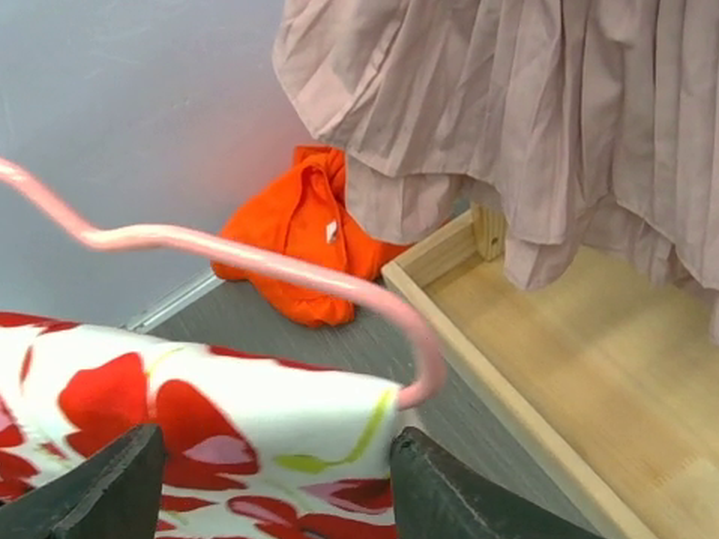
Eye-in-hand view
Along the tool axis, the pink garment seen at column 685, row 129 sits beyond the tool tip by 21.5 centimeters.
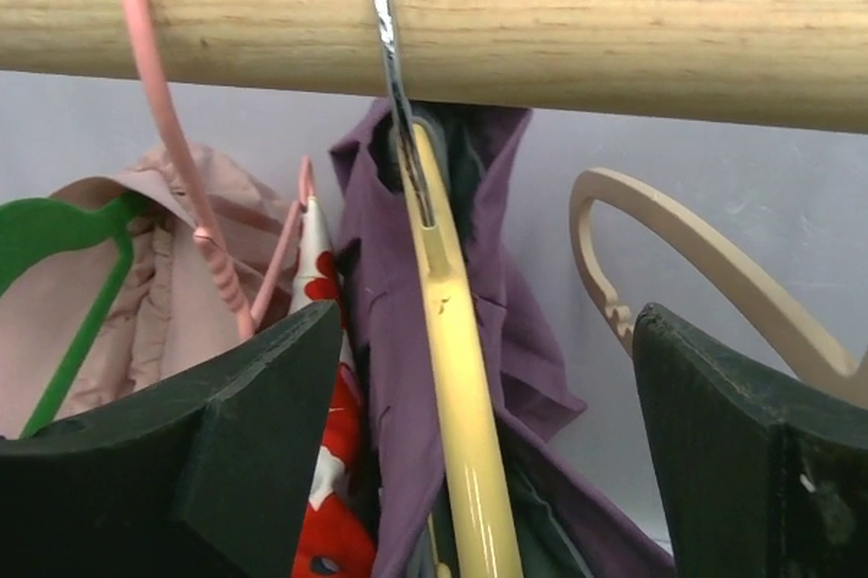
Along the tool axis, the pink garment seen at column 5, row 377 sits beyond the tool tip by 2.1 centimeters.
